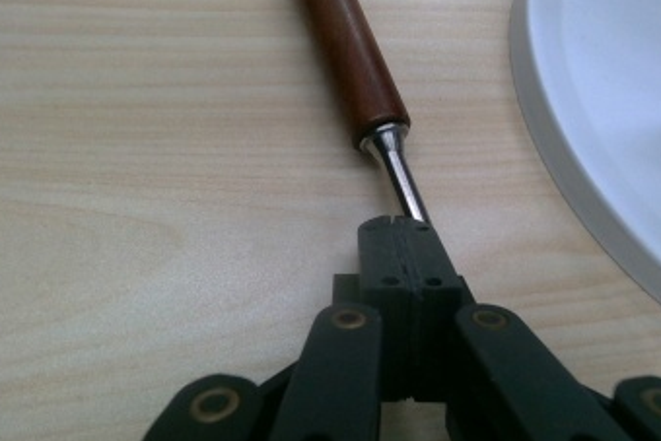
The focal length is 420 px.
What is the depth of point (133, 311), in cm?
10.6
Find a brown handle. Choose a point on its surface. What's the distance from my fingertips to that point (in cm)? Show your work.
Where the fingertips would meet: at (391, 249), depth ≈ 11.2 cm
Brown handle: at (368, 92), depth ≈ 11.3 cm
Ahead = object depth − fingertip depth = 11.3 − 11.2 = 0.1 cm
Right of the fingertips ≈ -0.6 cm
Down from the fingertips ≈ -4.2 cm
Distance = √(ahead² + right² + down²) = √(0.1² + (-0.6)² + (-4.2)²) = 4.2 cm
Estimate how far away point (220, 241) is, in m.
0.11
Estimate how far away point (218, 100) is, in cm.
12.8
